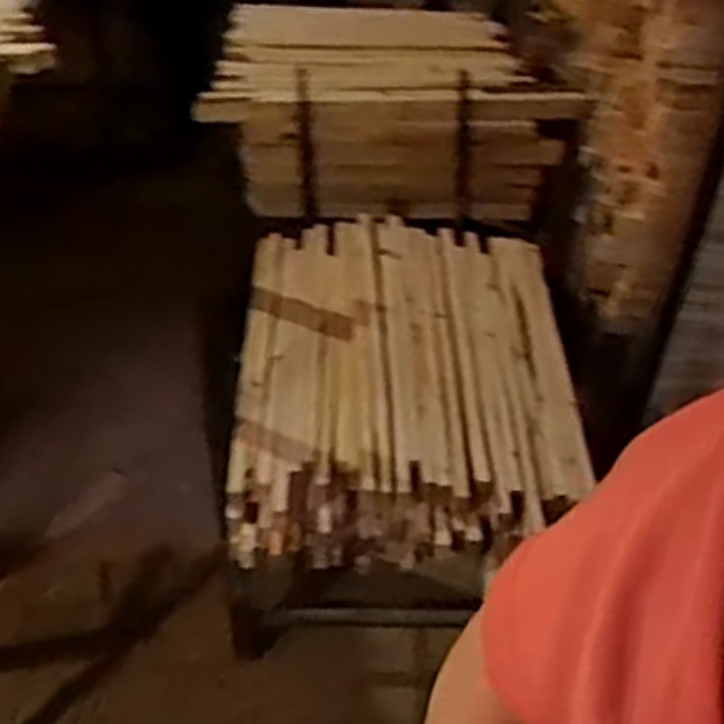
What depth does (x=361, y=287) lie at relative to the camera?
4.444 feet

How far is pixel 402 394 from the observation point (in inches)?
49.32

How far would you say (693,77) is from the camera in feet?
3.651

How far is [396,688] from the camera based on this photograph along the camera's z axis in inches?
62.53

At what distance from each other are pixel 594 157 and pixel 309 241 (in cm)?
52.9

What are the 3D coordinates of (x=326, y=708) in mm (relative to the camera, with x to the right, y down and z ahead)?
(-56, 541, 1574)

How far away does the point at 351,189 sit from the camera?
169.1cm

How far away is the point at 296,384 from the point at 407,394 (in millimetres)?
145

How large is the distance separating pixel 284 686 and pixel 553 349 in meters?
0.698

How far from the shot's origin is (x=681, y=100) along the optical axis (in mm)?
1132

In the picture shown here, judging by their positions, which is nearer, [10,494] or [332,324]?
[332,324]

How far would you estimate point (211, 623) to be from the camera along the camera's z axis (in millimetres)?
1596

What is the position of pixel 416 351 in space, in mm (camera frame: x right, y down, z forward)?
(71, -14, 1300)

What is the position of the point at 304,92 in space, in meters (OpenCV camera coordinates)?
(-0.095, -0.446, 1.617)

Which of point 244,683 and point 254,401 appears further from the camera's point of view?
point 244,683

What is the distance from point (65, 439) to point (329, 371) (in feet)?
3.511

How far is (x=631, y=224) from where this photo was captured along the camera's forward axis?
4.134ft

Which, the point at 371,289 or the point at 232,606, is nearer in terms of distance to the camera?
the point at 371,289

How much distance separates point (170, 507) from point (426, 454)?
684mm

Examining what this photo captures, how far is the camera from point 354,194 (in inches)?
66.81

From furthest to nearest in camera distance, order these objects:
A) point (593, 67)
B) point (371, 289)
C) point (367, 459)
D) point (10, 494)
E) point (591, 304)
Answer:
point (10, 494)
point (593, 67)
point (591, 304)
point (371, 289)
point (367, 459)

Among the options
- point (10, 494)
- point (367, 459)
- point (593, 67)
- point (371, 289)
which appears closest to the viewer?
point (367, 459)

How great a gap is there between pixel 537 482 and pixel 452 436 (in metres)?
0.118
